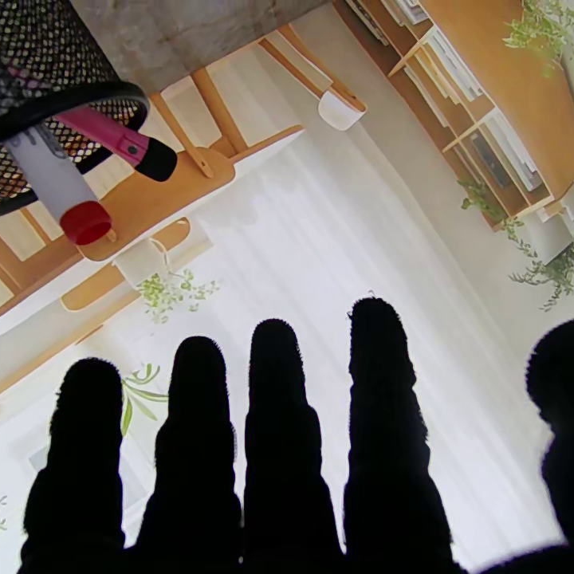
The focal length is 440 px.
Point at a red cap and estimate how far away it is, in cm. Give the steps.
Pixel: (85, 222)
Opposite edges: (65, 235), (105, 210)
Size in pixels = √((105 - 65)² + (235 - 210)²) = 47 px
True size ≈ 1.3 cm
Depth = focal length · true size / size in pixels = 440 · 1.3 / 47 = 12.2 cm
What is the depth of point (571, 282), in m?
0.549
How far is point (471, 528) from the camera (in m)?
0.469
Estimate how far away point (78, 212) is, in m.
0.127
